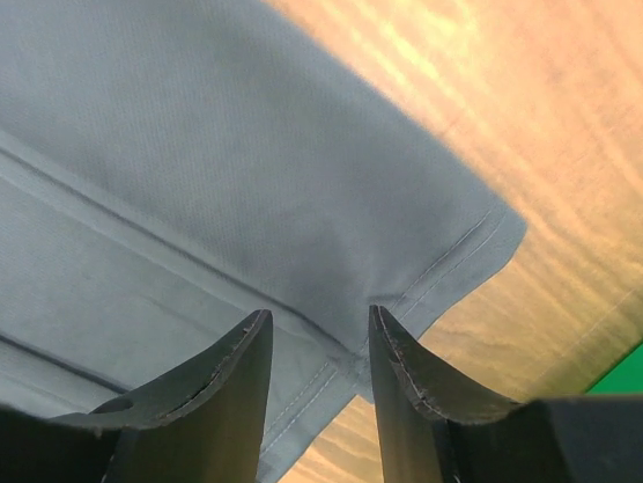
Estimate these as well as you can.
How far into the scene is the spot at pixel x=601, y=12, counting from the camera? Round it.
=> It's about 6 in away.
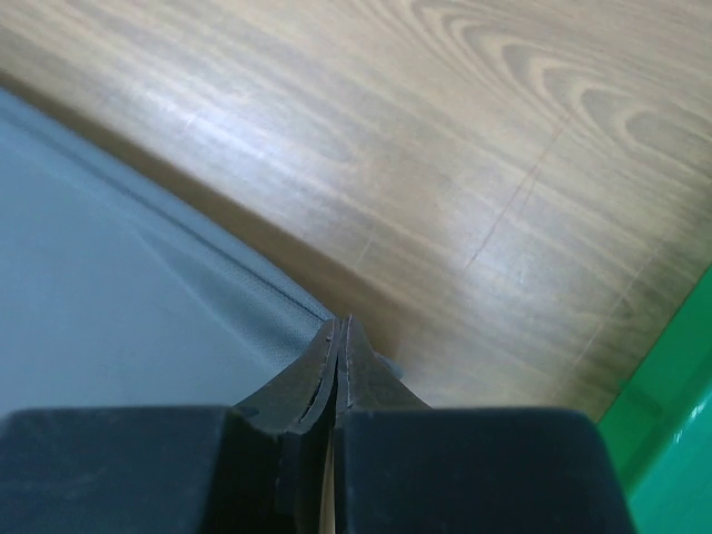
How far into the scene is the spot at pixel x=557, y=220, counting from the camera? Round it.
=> It's about 8 in away.
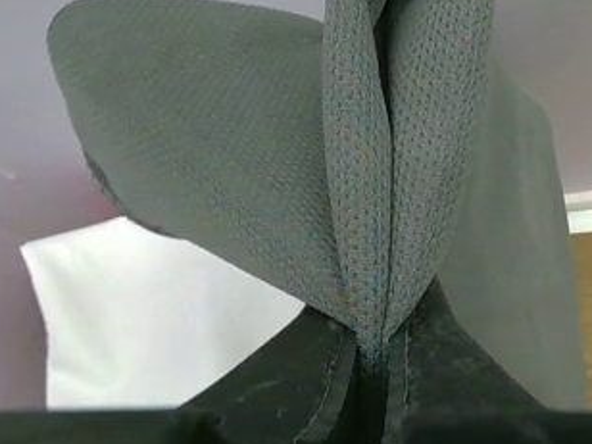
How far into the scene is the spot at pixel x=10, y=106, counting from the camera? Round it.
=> It's about 13 in away.
